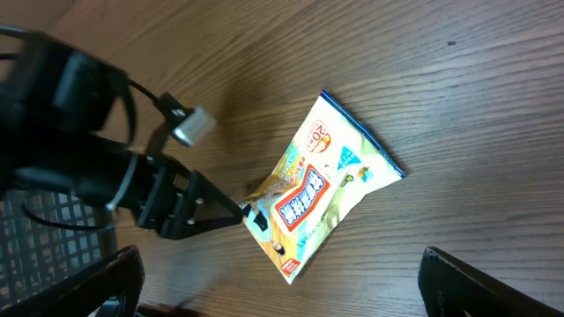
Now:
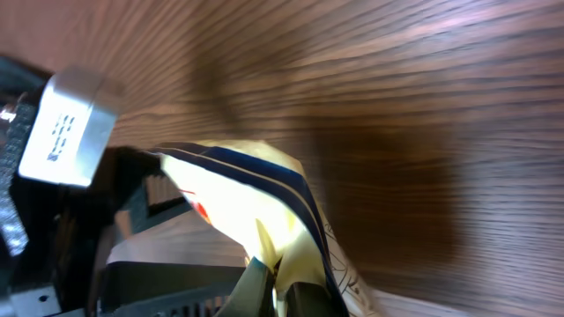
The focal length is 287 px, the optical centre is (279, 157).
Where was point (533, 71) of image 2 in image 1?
[389, 102]
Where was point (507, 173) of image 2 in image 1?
[387, 146]
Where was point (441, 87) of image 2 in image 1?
[359, 109]
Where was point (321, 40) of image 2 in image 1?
[308, 88]
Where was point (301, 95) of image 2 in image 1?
[296, 115]
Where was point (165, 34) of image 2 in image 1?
[219, 83]
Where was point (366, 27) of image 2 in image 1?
[328, 83]
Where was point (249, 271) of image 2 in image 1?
on the gripper
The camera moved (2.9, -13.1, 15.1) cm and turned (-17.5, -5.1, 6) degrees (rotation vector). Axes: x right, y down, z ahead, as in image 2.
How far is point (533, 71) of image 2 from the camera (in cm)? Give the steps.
In image 1: (389, 102)
Lens distortion: small
Corrected for the turn = (389, 102) rotated by (17.5, 5.1, -6) degrees = (423, -18)
Disparity in x = 423 - 533 = -110 px
Pixels from centre = 423 - 279 = 144 px
Depth = (focal length * move right - pixels from centre * move ahead) / disparity = (287 * 2.9 - 144 * 15.1) / (-110) = (832.3 - 2174.4) / (-110) = -1342.1 / (-110) = 12.2 cm
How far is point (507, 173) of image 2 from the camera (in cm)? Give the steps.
In image 1: (387, 146)
Lens distortion: small
Corrected for the turn = (387, 146) rotated by (17.5, 5.1, -6) degrees = (419, 38)
Disparity in y = 38 - 173 = -135 px
Pixels from centre = 38 - 157 = -119 px
Depth = (focal length * move down - pixels from centre * move ahead) / disparity = (287 * (-13.1) - (-119) * 15.1) / (-135) = (-3759.7 - (-1796.9)) / (-135) = -1962.8 / (-135) = 14.5 cm
